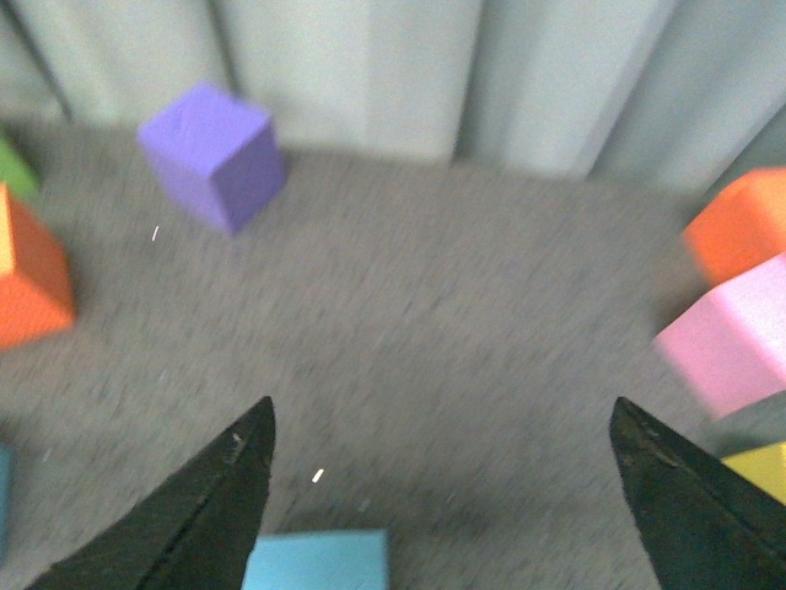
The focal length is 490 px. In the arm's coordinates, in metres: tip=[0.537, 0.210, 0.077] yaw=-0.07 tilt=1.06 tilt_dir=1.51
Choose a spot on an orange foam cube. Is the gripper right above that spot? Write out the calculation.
Orange foam cube: at (37, 300)
Where the gripper would land: (405, 518)
Error right in the picture ≈ -0.208 m
Error up in the picture ≈ 0.104 m
Picture right, in the arm's axes = (cos(yaw), sin(yaw)) = (cos(-0.07), sin(-0.07)) = (0.998, -0.070)
Picture up, in the arm's axes = (-sin(yaw), cos(yaw)) = (0.070, 0.998)
Move = error right · picture right + error up · picture up = -0.208 · (0.998, -0.070) + 0.104 · (0.070, 0.998) = (-0.200, 0.118) m
Goal = tip + move = (0.537, 0.210) + (-0.200, 0.118) = (0.337, 0.328) m
Distance to move = √((-0.200)² + 0.118²) = 0.232 m
Lined up (within 0.02 m)? 0.232 ≥ 0.02, so no
